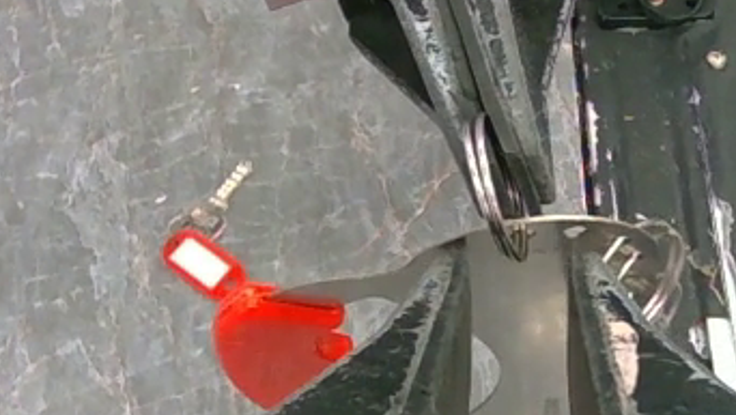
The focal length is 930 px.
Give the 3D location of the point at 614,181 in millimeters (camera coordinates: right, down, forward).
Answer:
(130, -13, 476)

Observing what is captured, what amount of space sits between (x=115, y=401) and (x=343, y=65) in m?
0.21

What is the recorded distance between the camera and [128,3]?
592mm

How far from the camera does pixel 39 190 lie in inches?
20.87

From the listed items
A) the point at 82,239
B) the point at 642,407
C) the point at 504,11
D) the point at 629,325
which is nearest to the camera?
the point at 642,407

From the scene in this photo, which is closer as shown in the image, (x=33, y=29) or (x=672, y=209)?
(x=672, y=209)

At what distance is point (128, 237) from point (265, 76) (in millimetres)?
118

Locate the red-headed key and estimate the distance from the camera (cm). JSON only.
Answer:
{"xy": [203, 265], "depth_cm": 48.7}

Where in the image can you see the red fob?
(280,342)

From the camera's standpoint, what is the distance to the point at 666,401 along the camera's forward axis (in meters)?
0.09

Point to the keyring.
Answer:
[480, 170]

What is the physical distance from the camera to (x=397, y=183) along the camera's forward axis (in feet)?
1.63

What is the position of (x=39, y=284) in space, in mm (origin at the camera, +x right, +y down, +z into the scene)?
(-160, 38, 500)

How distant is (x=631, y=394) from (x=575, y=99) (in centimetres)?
43.4

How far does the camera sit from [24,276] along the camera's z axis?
504 millimetres

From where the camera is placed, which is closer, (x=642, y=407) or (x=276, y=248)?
(x=642, y=407)

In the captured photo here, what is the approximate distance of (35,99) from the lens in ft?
1.85

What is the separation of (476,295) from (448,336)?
3.9 centimetres

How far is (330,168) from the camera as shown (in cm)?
50.9

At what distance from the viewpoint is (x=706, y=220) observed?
1.493 feet
